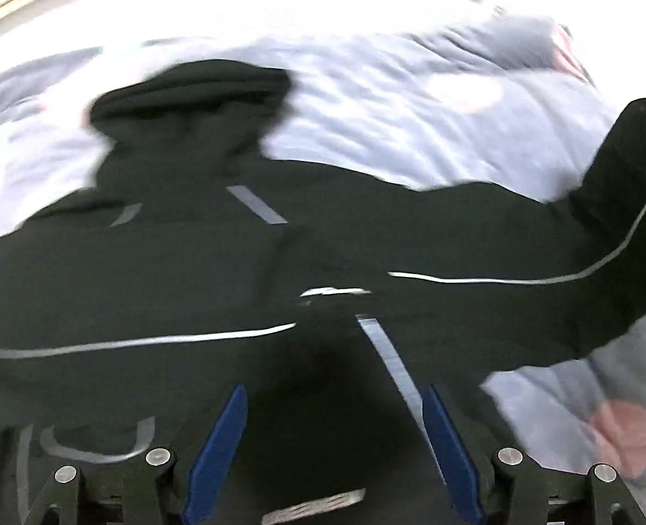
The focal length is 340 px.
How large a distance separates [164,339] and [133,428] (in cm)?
8.7

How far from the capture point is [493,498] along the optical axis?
0.196 feet

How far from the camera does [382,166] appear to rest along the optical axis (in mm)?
470

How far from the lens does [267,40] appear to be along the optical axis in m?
0.620

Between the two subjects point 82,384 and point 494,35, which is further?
point 494,35

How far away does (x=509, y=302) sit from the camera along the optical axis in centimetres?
33.4

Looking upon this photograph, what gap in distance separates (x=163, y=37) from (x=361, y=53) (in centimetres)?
46.4

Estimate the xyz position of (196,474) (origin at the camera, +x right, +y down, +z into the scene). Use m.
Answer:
(-0.032, 0.051, 0.068)

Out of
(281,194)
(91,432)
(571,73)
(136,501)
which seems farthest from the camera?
(571,73)

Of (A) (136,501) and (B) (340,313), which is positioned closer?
(A) (136,501)

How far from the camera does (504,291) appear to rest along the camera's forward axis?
1.114 ft

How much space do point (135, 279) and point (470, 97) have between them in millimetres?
620

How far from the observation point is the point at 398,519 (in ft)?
0.772

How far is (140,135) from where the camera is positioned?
42.0 cm

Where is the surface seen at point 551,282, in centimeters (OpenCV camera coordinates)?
(27.4, 1.7, 34.7)

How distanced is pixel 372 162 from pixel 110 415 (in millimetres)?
444

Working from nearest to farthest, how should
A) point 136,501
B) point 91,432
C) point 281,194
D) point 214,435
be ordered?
1. point 136,501
2. point 214,435
3. point 91,432
4. point 281,194

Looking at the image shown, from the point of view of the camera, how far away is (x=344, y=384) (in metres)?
0.291

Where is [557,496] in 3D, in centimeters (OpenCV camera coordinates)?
(5.8, 5.7, 5.5)

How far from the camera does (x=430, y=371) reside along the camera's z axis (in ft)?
0.994

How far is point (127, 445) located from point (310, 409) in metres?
0.171

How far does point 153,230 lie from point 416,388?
1.048 ft
